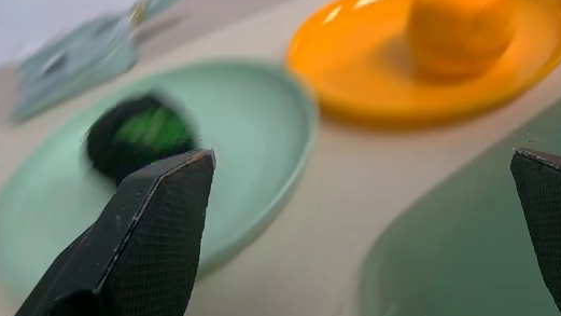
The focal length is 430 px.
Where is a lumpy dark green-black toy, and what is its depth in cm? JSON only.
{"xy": [140, 133], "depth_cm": 21.8}
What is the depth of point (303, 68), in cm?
30.5
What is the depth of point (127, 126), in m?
0.22
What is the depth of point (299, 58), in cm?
31.6
